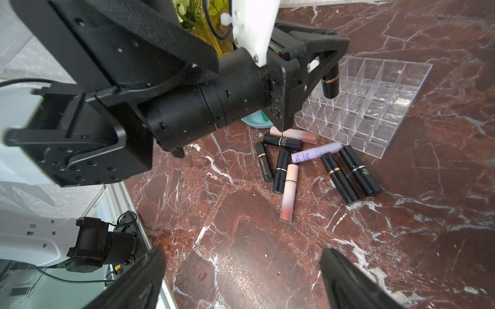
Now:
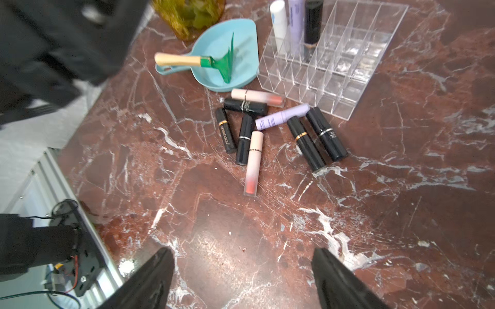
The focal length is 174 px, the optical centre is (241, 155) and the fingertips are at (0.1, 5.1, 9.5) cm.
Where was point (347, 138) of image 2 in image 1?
[380, 175]
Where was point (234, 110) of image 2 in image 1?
[272, 144]
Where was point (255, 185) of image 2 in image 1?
[290, 213]
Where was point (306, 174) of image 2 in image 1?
[340, 207]
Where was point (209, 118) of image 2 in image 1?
[250, 150]
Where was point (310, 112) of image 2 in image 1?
[343, 149]
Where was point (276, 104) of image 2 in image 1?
[310, 141]
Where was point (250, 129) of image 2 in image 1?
[287, 161]
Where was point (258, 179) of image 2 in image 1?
[293, 207]
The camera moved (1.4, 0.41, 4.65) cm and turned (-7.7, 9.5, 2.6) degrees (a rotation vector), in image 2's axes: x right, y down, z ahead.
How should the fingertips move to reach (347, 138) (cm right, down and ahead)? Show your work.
Match in image 1: (380, 175)
Lens distortion: small
Corrected for the turn = (380, 175) rotated by (7.7, -9.5, -2.6) degrees = (338, 146)
Parallax in x = 338 − 347 = -9 px, too small to triangulate
Depth ≈ 23.7 cm
Right of the camera = (x − centre x) × depth ÷ focal length = (347 − 241) × 23.7 ÷ 174 = 14.4 cm
Down from the camera = (y − centre y) × depth ÷ focal length = (138 − 155) × 23.7 ÷ 174 = -2.3 cm
From the fingertips = (right, down, depth) − fingertips = (14.4, -2.3, 23.7) − (0.1, 5.1, 9.5) = (14.3, -7.4, 14.2) cm
Would closing now pinch that exact spot? no
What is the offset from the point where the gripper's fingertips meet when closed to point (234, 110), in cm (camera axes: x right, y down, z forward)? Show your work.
Match in image 1: (272, 144)
Lens distortion: small, but non-square pixels can throw off triangulation
Depth ≈ 29.8 cm
Right of the camera ≈ -1.1 cm
Down from the camera ≈ -7.3 cm
From the fingertips = (right, down, depth) − fingertips = (-1.1, -7.3, 29.8) − (0.1, 5.1, 9.5) = (-1.2, -12.4, 20.3) cm
Would closing now pinch that exact spot? no
